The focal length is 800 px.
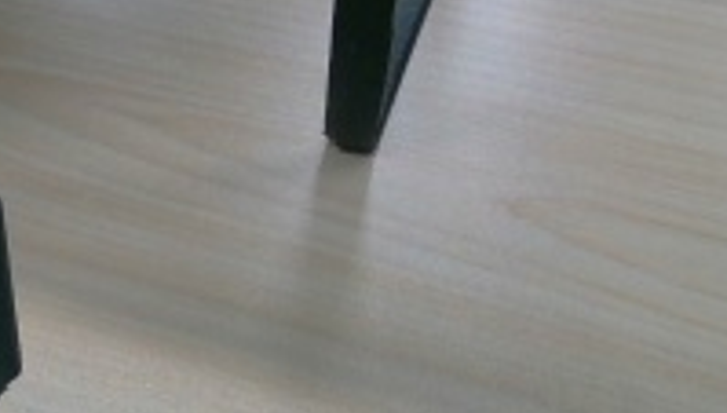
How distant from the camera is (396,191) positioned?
128mm

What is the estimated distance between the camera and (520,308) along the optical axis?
113mm

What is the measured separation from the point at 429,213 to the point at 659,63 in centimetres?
7.0

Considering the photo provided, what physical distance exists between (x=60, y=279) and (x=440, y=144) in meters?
0.066

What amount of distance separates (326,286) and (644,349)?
4.3 centimetres

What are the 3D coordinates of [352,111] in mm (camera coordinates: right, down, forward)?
(-2, -15, 125)

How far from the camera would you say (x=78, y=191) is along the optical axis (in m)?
0.120

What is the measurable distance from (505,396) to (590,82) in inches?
3.07

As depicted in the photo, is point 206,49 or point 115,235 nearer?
point 115,235

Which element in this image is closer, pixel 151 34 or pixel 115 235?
pixel 115 235

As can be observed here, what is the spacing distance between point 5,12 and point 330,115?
3.07 inches

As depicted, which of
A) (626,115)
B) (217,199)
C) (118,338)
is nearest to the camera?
(118,338)

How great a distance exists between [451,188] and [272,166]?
29mm

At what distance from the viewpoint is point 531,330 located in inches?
4.34

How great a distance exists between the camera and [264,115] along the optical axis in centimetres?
14.0

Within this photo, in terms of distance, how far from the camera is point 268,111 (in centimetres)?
14.0

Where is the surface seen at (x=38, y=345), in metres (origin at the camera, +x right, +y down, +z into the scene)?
(-0.042, 0.018, 0.099)

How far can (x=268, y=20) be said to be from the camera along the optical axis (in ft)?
0.536

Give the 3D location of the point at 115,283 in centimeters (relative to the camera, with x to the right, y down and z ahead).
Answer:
(-3.4, 1.1, 10.8)

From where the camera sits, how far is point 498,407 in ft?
0.330

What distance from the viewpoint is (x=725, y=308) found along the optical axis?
0.117 meters

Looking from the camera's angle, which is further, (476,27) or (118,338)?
(476,27)

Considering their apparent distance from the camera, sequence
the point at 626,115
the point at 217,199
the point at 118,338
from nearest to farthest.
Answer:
1. the point at 118,338
2. the point at 217,199
3. the point at 626,115
